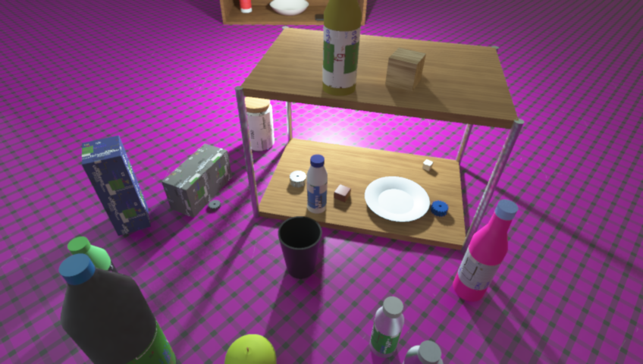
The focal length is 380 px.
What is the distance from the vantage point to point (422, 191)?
923 millimetres

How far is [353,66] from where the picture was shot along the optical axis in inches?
25.02

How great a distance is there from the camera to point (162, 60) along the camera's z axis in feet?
4.96

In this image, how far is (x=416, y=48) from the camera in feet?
2.69

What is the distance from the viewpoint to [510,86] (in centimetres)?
139.9

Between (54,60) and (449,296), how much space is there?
1.65m

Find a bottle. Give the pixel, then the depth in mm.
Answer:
(110, 316), 441 mm

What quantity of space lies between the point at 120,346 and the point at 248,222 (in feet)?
1.43

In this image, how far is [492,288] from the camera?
76.2cm

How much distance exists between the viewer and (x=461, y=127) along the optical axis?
1193 mm

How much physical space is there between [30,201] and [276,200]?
0.59 metres

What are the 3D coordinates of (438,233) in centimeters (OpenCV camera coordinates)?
(25.8, 11.3, 84.5)

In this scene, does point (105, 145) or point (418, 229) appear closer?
point (105, 145)

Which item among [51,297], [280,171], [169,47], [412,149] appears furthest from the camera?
[169,47]

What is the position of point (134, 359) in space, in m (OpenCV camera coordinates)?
(-0.241, 0.229, 0.496)

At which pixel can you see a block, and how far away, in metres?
[342,193], 0.904 metres

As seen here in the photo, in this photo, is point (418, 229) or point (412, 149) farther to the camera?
point (412, 149)

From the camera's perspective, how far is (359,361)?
65.1cm

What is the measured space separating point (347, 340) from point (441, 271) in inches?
9.81
